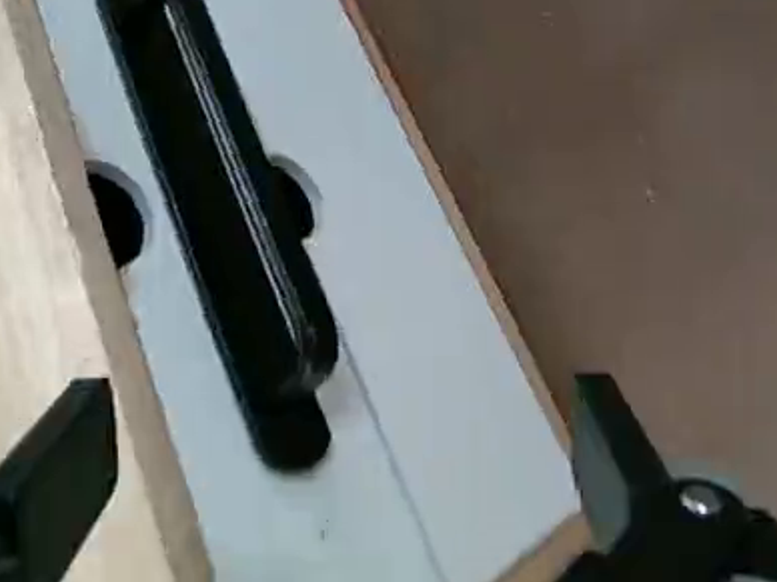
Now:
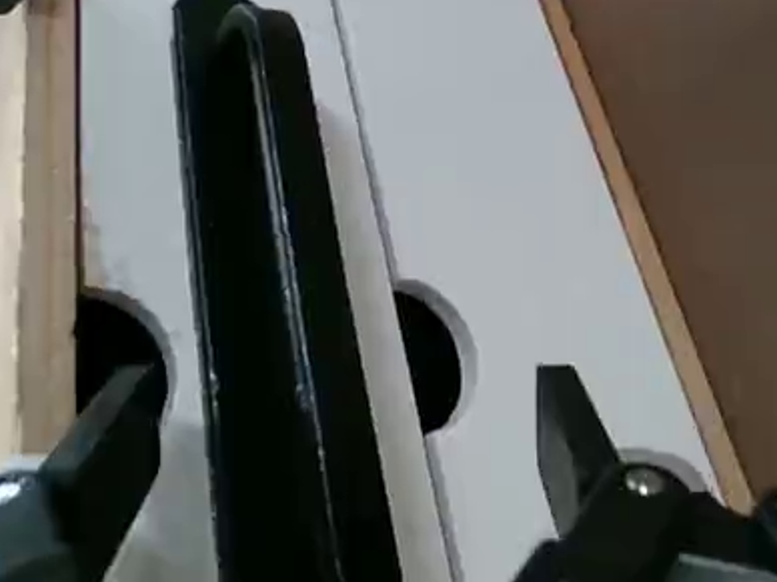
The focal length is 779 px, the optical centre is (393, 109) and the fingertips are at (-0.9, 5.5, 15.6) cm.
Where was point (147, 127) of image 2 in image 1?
[94, 61]
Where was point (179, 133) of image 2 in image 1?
[117, 66]
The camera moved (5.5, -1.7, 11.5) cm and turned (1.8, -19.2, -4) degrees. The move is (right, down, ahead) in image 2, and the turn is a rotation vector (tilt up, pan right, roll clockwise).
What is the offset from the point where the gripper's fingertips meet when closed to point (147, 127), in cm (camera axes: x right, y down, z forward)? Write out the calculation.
Same point in image 1: (94, 61)
Lens distortion: small
With the camera's turn undone = (94, 61) rotated by (-1.8, 19.2, 4) degrees = (372, 78)
Parallax in x = 372 - 147 = 225 px
Pixels from centre = 372 - 393 = -21 px
Depth = (focal length * move right - pixels from centre * move ahead) / parallax = (779 * 5.5 - (-21) * 11.5) / 225 = (4284.5 - (-241.5)) / 225 = 4526 / 225 = 20.1 cm
Right of the camera = (x - centre x) * depth / focal length = (147 - 393) * 20.1 / 779 = -6.3 cm
Down from the camera = (y - centre y) * depth / focal length = (127 - 109) * 20.1 / 779 = 0.5 cm
Offset = (right, down, depth) - fingertips = (-6.3, 0.5, 20.1) - (-0.9, 5.5, 15.6) = (-5.4, -5.0, 4.5) cm
Is that point where the fingertips would close? no
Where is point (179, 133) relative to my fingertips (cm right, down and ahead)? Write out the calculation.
Same point in image 1: (117, 66)
Lens distortion: small
With the camera's turn undone = (117, 66) rotated by (-1.8, 19.2, 4) degrees = (391, 83)
Parallax in x = 391 - 179 = 212 px
Pixels from centre = 391 - 393 = -2 px
Depth = (focal length * move right - pixels from centre * move ahead) / parallax = (779 * 5.5 - (-2) * 11.5) / 212 = (4284.5 - (-23)) / 212 = 4307.5 / 212 = 20.3 cm
Right of the camera = (x - centre x) * depth / focal length = (179 - 393) * 20.3 / 779 = -5.6 cm
Down from the camera = (y - centre y) * depth / focal length = (133 - 109) * 20.3 / 779 = 0.6 cm
Offset = (right, down, depth) - fingertips = (-5.6, 0.6, 20.3) - (-0.9, 5.5, 15.6) = (-4.7, -4.9, 4.7) cm
Is that point where the fingertips would close? no
